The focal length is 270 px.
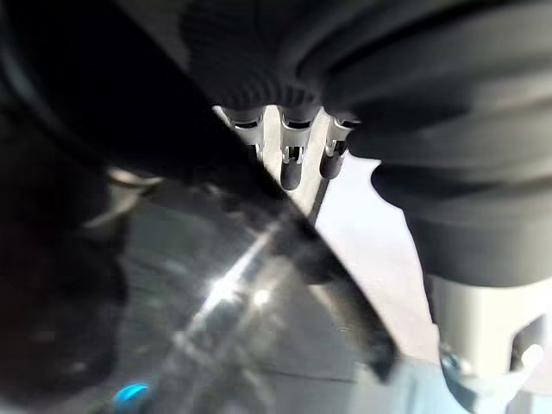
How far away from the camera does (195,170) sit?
0.450 ft

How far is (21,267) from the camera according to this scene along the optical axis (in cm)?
11.6

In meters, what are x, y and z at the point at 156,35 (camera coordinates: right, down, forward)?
(-0.031, -0.046, 0.066)

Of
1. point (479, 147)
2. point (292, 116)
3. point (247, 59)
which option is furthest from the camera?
point (292, 116)

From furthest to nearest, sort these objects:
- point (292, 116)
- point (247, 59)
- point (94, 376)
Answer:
point (94, 376)
point (292, 116)
point (247, 59)

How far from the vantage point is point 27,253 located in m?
0.117

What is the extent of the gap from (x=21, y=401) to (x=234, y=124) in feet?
0.535

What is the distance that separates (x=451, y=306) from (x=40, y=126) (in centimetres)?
15.7

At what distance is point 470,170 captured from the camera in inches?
1.97

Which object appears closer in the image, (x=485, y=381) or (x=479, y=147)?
(x=479, y=147)

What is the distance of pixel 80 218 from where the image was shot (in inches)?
5.14

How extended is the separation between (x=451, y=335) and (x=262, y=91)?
3.46 inches

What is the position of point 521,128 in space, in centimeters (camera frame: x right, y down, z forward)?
(4.0, -1.6, 4.5)

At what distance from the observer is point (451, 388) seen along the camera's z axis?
0.089 m

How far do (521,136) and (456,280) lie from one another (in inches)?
1.29

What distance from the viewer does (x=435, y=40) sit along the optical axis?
1.71 inches

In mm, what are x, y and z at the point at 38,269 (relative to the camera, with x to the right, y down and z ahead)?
(-109, 21, 121)

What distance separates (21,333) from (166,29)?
0.143 metres

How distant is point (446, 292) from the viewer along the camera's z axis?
0.067 metres

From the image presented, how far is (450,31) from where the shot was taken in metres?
0.042

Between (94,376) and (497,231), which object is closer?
(497,231)

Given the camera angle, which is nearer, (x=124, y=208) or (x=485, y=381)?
(x=485, y=381)
